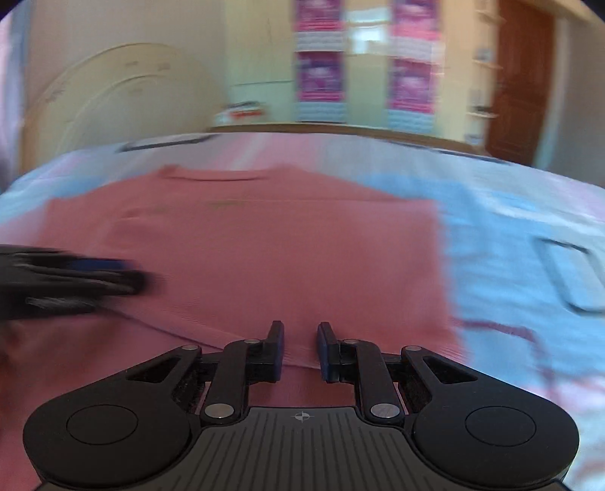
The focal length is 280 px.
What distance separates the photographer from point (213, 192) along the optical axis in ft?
1.059

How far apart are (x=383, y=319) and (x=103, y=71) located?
4.757 feet

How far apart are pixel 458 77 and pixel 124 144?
2381 millimetres

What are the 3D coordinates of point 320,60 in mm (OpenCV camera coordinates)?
(134, -1622, 1821)

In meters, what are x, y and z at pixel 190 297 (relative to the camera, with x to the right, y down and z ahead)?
(-0.086, 0.026, 0.200)

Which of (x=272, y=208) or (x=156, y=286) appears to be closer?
(x=156, y=286)

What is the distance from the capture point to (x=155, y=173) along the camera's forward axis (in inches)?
15.22

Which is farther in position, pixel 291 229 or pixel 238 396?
pixel 291 229

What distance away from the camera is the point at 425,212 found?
272mm

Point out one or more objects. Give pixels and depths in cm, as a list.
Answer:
- curved headboard [114,98]: 91.5 cm
- bedsheet [511,234]: 24.8 cm
- sweater [265,246]: 24.3 cm

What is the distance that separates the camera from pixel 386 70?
1781 millimetres

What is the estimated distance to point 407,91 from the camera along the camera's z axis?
73.29 inches

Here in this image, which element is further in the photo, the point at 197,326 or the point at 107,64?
the point at 107,64

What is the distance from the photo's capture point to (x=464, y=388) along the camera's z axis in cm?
6.0

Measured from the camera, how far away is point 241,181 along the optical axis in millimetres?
341

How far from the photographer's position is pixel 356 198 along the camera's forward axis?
29.7 cm

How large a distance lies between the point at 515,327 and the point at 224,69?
2511mm

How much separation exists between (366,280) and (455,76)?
2.433m
